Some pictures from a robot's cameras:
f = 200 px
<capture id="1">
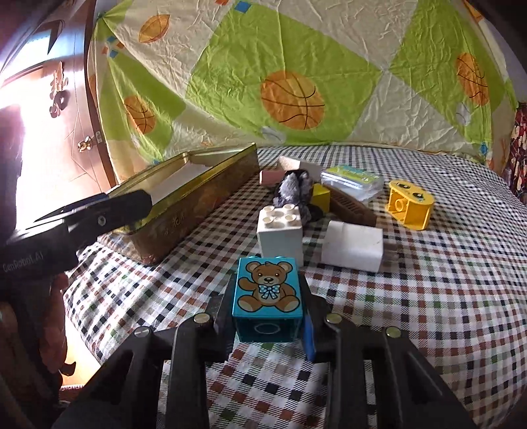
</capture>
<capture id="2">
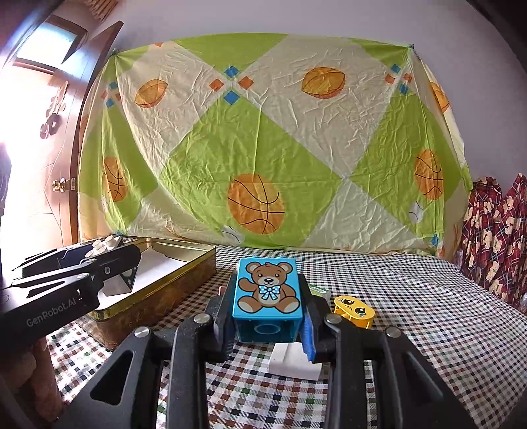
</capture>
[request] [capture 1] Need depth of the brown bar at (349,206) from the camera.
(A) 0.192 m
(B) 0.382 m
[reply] (A)
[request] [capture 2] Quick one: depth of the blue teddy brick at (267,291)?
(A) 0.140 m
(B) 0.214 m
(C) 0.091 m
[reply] (C)
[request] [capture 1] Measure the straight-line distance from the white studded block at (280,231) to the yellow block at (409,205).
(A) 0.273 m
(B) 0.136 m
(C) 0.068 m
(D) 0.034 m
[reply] (B)
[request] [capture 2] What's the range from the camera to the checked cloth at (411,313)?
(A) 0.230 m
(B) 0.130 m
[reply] (A)
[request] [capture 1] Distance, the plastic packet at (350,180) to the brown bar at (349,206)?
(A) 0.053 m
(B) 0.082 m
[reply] (A)
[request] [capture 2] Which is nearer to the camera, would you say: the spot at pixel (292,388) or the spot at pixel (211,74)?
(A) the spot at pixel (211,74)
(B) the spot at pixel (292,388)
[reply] (B)
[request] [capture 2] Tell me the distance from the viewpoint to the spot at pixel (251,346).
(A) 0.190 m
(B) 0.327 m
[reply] (A)
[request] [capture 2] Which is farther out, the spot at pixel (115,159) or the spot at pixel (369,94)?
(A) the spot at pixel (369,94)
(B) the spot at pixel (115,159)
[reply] (B)
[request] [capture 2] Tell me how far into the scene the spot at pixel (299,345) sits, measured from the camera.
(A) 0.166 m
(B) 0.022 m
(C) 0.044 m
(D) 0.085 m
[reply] (A)
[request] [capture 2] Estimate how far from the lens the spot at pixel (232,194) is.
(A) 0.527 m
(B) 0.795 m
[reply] (A)
